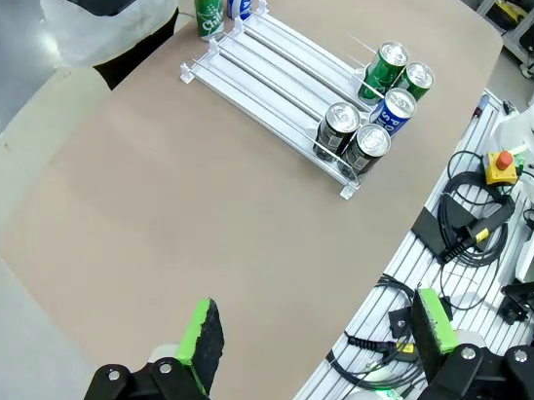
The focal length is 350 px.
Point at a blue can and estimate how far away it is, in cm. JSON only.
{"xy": [397, 108], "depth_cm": 49.0}
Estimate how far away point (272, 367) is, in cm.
51.7
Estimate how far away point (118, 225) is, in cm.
53.5
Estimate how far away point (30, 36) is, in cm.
156.6
